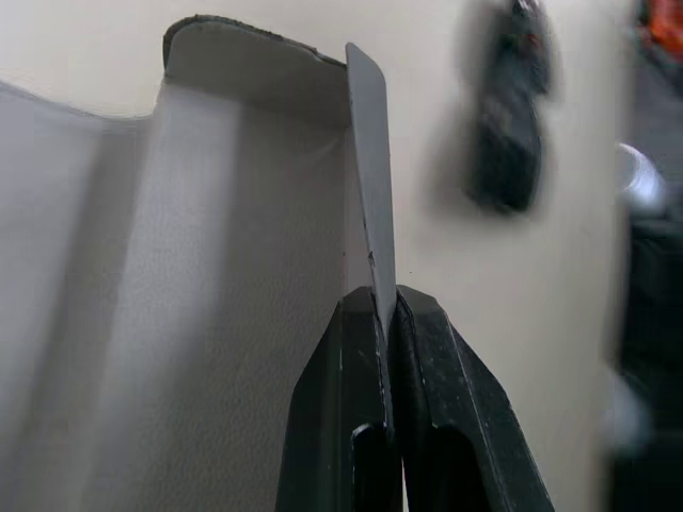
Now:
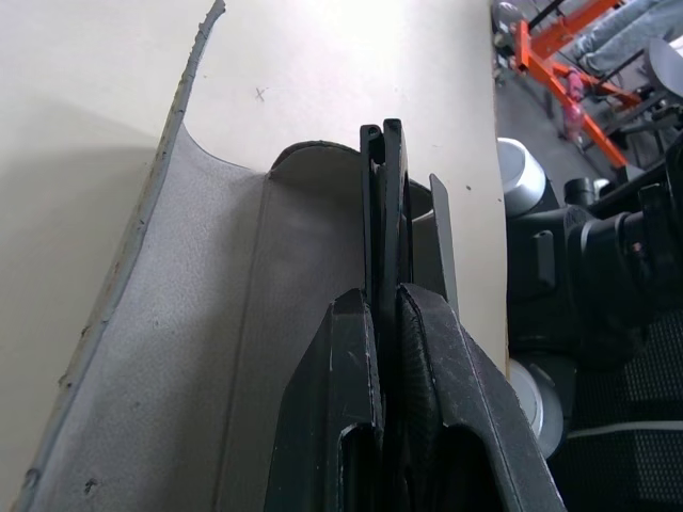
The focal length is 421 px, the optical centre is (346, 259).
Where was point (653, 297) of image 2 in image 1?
out of view
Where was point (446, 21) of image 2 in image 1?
[592, 61]
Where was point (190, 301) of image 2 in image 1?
hidden
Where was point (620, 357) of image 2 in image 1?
out of view
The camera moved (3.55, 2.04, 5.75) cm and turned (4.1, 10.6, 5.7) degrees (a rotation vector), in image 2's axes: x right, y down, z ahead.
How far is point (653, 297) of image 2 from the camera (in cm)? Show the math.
Same point in image 1: out of view, so can't triangulate
Estimated depth ~ 26.8 cm
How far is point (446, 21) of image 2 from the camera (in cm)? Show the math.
Same point in image 1: (592, 61)
Lens distortion: small
Corrected for the turn = (592, 61) rotated by (-4.1, -10.6, -5.7) degrees = (475, 93)
Disparity in y = 93 - 21 = 72 px
Pixels from centre = 93 - 259 = -166 px
Depth = (focal length * move down - pixels from centre * move ahead) / disparity = (421 * 2.04 - (-166) * 5.75) / 72 = (858.84 - (-954.5)) / 72 = 1813.34 / 72 = 25.2 cm
